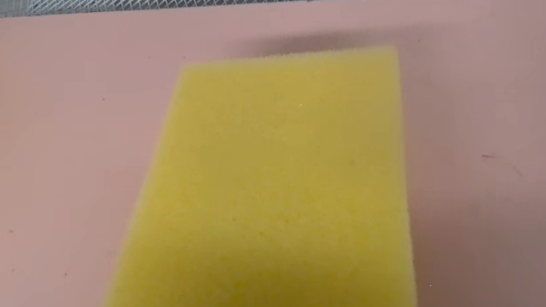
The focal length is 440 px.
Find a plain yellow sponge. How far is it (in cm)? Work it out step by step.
Location: (263, 245)
Opposite edges: (116, 269), (412, 251)
Size in pixels = sqrt((412 - 116)^2 + (269 - 251)^2) = 297 px
Physical size: about 6.6 cm
Depth = focal length * physical size / size in pixels = 440 * 6.6 / 297 = 9.8 cm
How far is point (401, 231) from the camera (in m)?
0.095
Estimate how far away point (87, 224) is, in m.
0.150
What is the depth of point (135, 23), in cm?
21.8
